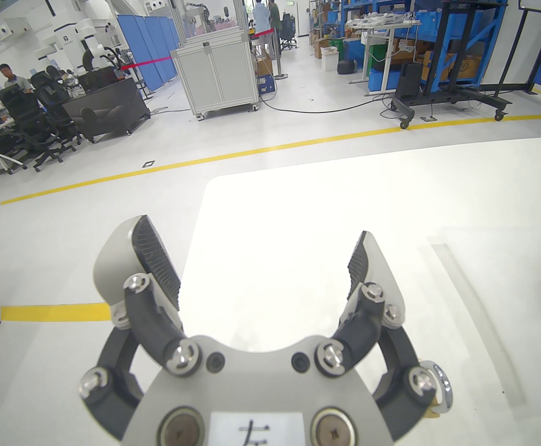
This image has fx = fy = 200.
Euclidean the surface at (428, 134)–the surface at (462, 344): 2.14 metres.
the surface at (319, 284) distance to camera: 0.27 metres.
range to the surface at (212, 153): 2.14 metres.
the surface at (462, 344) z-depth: 0.20 metres.
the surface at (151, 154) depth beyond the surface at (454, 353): 2.26 metres.
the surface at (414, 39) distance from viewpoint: 2.07 metres.
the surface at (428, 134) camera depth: 1.68 metres.
